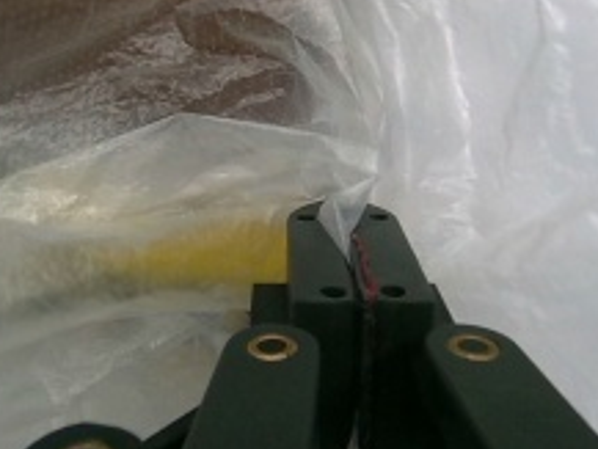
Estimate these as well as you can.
### Report the point-to-point distance between the point at (x=6, y=191) and the point at (x=392, y=389). (Unit: centimetres) Reply in plain English.
Taking depth into account, the point at (x=6, y=191) and the point at (x=392, y=389) are 12.3 centimetres apart.

### Give the depth of the point at (x=191, y=103) relative to the camera. (Unit: centimetres) Reply in plain English.
Seen from the camera, the point at (x=191, y=103) lies at a depth of 17.4 centimetres.

### Need the closer of the point at (x=216, y=48) and the point at (x=254, y=345) to the camera. Reply in plain English.
Looking at the point at (x=216, y=48) and the point at (x=254, y=345), the camera sits closer to the point at (x=254, y=345).

### Please tell me the depth of the point at (x=442, y=425) as seen from the camera. (Unit: centimetres) Reply in plain English.
From where the picture was taken, the point at (x=442, y=425) is about 6.8 centimetres away.

### Distance of the point at (x=301, y=39) from camera < 11 centimetres? Return a boolean.
false

